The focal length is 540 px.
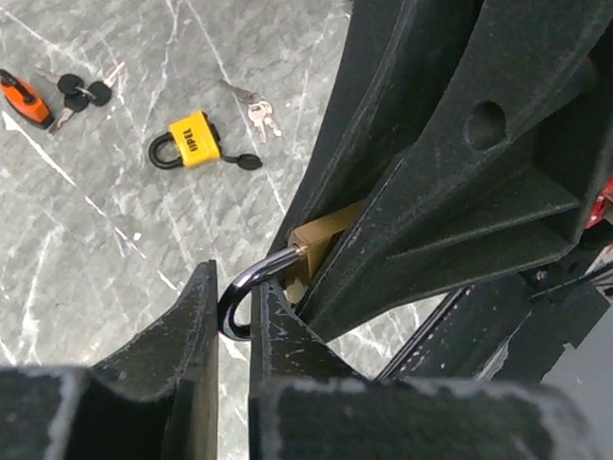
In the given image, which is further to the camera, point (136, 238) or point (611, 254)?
point (611, 254)

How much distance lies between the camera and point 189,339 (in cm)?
9.1

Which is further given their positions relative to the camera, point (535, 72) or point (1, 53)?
point (1, 53)

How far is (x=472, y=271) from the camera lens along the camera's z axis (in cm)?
14.9

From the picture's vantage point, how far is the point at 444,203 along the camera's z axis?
126 mm

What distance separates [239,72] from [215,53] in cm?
3.1

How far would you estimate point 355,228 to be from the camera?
12.9cm

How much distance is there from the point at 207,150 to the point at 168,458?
457mm

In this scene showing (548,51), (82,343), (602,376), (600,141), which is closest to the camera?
(548,51)

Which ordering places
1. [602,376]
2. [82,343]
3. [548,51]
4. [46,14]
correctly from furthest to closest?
[602,376] → [46,14] → [82,343] → [548,51]

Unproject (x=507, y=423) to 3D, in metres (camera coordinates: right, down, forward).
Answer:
(0.012, 0.012, 0.034)

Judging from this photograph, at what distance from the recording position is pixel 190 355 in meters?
0.08

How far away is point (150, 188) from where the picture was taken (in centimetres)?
50.1

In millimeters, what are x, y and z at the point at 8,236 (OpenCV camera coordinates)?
(-271, 6, 465)

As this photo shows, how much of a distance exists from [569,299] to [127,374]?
1.913 feet

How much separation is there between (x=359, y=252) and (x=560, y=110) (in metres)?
0.05

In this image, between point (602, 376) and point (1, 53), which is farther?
point (602, 376)

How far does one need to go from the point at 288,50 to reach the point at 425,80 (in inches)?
18.13

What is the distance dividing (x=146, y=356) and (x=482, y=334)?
512 millimetres

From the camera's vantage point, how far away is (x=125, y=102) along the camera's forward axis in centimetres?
51.1

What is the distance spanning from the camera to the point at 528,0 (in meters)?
0.09

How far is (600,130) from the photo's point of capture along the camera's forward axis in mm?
110

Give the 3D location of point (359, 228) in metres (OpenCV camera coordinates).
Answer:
(0.012, -0.001, 0.128)
